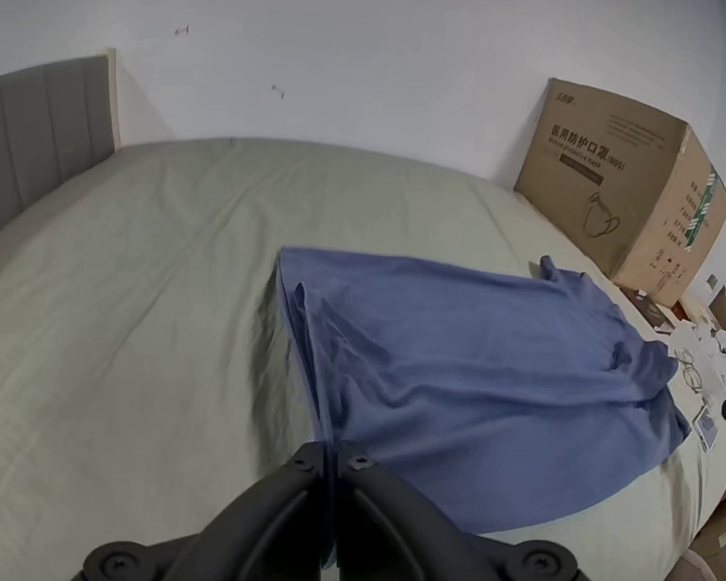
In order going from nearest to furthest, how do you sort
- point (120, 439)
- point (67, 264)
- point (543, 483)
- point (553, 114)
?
point (120, 439), point (543, 483), point (67, 264), point (553, 114)

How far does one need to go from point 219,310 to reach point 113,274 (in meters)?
0.16

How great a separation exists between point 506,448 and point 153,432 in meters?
0.28

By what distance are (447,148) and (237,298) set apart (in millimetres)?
979

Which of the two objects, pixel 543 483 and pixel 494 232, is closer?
pixel 543 483

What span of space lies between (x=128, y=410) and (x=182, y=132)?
3.321 feet

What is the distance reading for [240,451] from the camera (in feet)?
0.57

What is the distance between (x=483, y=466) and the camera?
0.623ft

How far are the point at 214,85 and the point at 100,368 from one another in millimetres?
960

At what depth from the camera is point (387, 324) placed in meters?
0.29

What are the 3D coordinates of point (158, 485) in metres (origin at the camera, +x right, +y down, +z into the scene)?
(-0.133, 0.127, 0.136)

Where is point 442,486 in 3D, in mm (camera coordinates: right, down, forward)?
(59, 131, 172)

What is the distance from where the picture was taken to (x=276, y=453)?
179 mm

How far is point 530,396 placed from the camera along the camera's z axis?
25.0cm

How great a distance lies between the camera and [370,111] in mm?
889

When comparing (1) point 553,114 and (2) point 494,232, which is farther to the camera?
(1) point 553,114

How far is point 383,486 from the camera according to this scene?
71 mm

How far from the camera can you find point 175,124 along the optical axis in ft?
2.60

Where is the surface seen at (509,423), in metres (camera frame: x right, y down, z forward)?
(0.130, 0.111, 0.223)

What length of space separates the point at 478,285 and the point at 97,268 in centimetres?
49.7

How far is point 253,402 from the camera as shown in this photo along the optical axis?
8.08 inches

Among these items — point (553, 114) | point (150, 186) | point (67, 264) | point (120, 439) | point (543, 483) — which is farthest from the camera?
point (553, 114)

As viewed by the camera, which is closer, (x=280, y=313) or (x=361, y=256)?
(x=280, y=313)
